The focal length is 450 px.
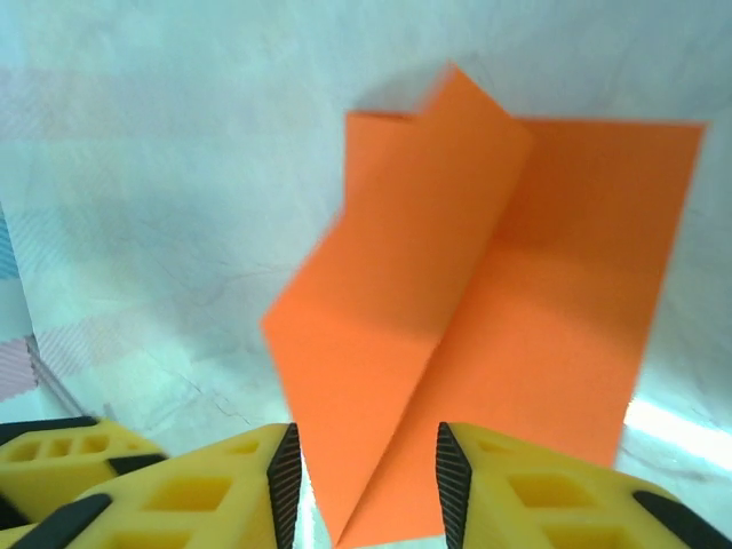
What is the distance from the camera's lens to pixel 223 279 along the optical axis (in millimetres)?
221

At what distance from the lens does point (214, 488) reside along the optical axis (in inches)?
2.77

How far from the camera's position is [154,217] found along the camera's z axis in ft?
0.840

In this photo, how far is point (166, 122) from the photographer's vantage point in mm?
222

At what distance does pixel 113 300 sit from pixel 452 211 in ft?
1.010

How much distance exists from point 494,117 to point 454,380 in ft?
0.256

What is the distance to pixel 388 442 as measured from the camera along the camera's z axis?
5.95 inches

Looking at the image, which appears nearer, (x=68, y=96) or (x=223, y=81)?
(x=223, y=81)

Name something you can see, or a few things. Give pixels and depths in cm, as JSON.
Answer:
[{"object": "orange paper", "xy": [492, 320], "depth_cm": 12.7}]

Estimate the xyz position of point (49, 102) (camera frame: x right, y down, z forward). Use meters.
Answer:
(-0.228, -0.127, 0.326)

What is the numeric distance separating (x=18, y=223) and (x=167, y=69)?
1.313 feet

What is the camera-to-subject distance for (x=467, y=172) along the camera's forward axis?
11.1cm

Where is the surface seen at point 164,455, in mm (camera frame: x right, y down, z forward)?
(-78, 72, 178)

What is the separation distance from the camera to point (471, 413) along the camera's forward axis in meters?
0.140

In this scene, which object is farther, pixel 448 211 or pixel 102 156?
pixel 102 156

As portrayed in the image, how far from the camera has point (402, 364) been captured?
13.4cm

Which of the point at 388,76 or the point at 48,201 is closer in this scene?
the point at 388,76

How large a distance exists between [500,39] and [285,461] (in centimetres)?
10.5
